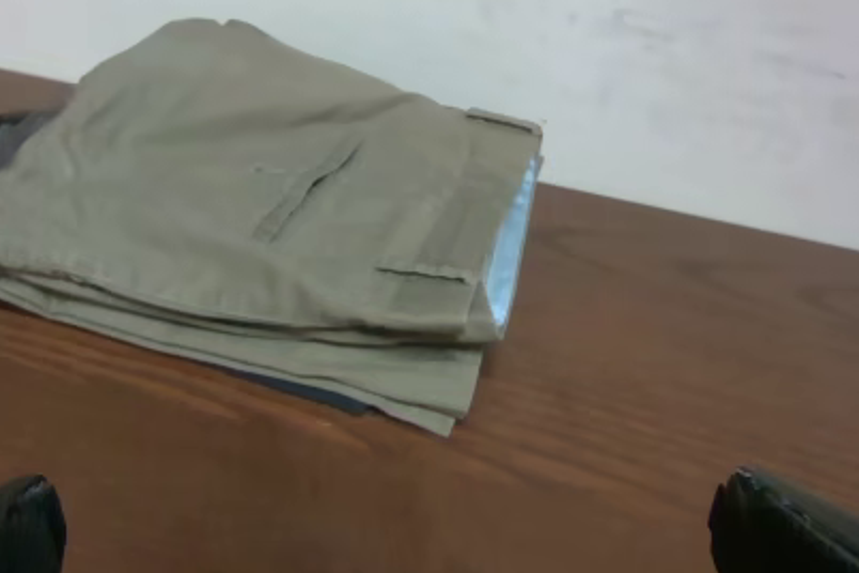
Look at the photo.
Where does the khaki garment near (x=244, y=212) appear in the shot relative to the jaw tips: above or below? above
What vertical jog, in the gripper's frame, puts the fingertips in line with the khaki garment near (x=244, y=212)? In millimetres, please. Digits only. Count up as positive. -66
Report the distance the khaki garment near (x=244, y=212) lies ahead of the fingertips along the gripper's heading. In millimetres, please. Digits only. 273
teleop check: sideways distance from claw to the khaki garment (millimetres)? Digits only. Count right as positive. -77
